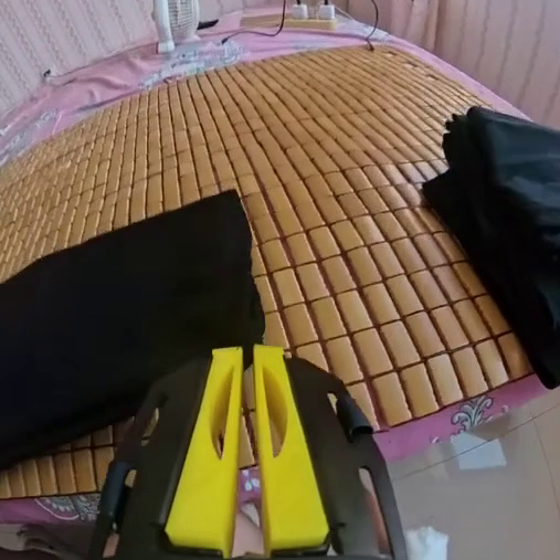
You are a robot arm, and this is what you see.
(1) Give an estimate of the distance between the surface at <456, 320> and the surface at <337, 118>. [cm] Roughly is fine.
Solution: Around 36 cm, point to point.
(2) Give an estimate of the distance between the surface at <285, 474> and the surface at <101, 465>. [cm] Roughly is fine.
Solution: Around 24 cm, point to point.
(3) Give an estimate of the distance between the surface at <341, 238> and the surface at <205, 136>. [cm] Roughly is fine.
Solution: Around 30 cm, point to point.
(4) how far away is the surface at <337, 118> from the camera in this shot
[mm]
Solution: The surface at <337, 118> sits about 462 mm away.
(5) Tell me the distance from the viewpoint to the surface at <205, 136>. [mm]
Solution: About 470 mm from the camera.
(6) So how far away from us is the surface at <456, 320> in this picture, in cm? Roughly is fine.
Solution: The surface at <456, 320> sits about 24 cm away.
